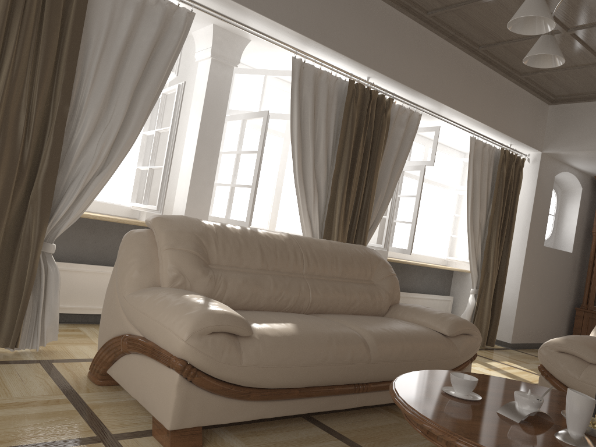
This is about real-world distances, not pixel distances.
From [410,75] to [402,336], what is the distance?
8.20 ft

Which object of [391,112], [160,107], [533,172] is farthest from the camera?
[533,172]

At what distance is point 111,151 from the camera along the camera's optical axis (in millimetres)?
3129

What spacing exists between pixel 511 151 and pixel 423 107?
5.43ft

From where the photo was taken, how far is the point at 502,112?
5384 mm

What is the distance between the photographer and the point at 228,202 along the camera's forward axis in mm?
4174

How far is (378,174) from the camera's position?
178 inches

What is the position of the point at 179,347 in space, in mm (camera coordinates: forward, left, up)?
(1968, 452, -474)

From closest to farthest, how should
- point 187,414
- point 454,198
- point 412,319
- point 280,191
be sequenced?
point 187,414
point 412,319
point 280,191
point 454,198

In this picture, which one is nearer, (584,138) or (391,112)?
(391,112)

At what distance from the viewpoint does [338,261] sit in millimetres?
3299

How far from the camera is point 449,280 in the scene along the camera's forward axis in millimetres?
6612

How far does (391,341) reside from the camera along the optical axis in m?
2.74

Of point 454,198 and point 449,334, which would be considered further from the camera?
point 454,198

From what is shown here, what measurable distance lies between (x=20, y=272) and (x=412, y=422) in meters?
2.19

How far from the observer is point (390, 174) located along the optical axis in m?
4.61

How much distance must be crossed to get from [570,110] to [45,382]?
19.0 feet

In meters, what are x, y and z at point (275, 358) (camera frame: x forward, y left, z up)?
(2.21, 0.10, -0.58)

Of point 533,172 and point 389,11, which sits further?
point 533,172

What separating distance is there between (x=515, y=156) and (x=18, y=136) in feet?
16.5

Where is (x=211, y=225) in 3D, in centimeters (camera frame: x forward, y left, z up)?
(283, 47, -1)

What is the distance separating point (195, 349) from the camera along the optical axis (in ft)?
6.45

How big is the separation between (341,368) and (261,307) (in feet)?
1.92
